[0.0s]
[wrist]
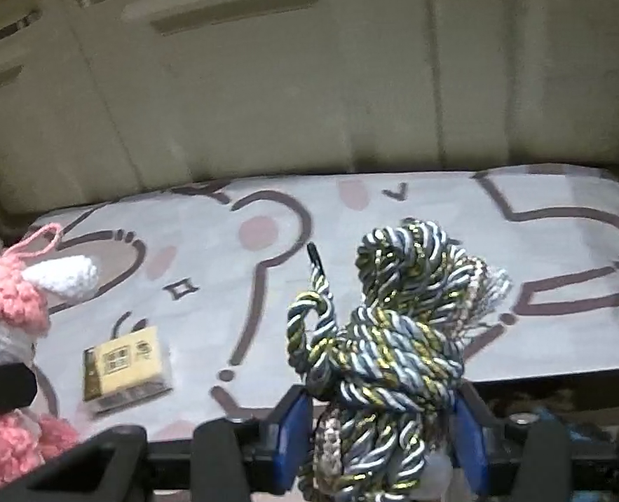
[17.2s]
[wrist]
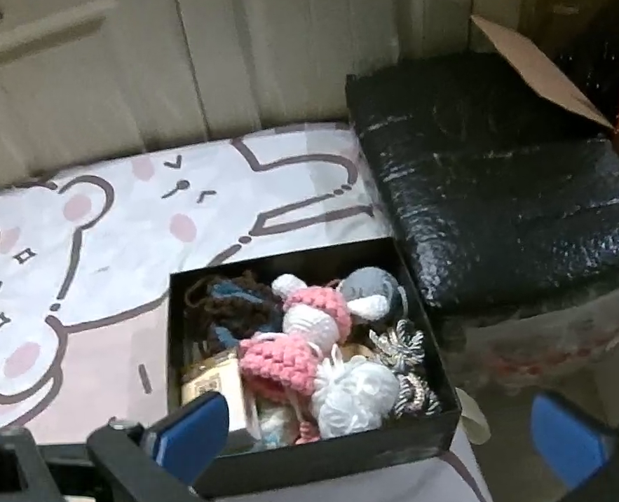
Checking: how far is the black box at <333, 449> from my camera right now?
approx. 31.1 cm
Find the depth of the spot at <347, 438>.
approx. 30.3 cm
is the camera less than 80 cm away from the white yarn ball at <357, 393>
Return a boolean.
true
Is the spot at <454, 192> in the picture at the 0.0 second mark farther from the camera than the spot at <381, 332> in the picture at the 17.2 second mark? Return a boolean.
true
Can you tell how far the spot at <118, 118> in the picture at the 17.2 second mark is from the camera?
approx. 61.5 cm
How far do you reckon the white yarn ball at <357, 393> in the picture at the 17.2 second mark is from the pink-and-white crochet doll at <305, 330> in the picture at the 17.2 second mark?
approx. 6.9 cm
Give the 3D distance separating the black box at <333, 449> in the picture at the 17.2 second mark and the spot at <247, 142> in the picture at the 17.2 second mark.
approx. 42.6 cm
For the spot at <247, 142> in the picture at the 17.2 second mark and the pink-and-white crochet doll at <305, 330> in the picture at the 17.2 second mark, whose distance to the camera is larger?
the spot at <247, 142> in the picture at the 17.2 second mark
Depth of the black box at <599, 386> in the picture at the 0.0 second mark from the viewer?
approx. 23.8 cm
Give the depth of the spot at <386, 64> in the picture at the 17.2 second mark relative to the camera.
approx. 58.9 cm
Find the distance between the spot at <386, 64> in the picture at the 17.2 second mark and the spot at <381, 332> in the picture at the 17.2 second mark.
approx. 35.2 cm
